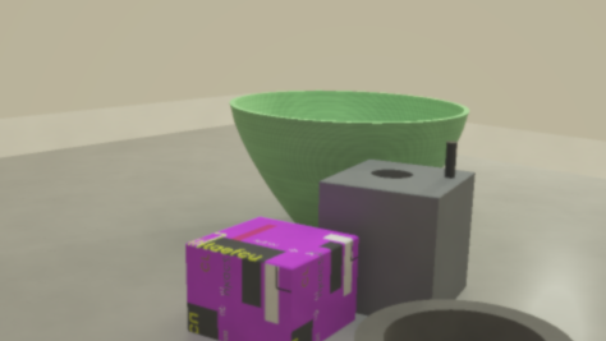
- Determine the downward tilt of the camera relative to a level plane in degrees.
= 12
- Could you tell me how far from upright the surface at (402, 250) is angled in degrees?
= 0
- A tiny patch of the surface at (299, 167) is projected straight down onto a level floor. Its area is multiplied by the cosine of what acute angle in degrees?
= 64
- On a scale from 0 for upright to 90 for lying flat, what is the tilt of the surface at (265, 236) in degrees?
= 90
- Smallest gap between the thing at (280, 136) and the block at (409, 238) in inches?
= 0.6
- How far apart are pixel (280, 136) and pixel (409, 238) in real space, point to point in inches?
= 5.7
